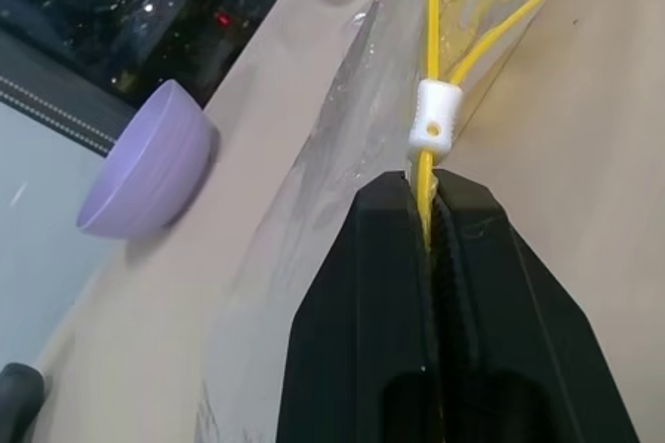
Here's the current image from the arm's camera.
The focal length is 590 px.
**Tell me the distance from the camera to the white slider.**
0.092 meters

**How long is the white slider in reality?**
0.011 meters

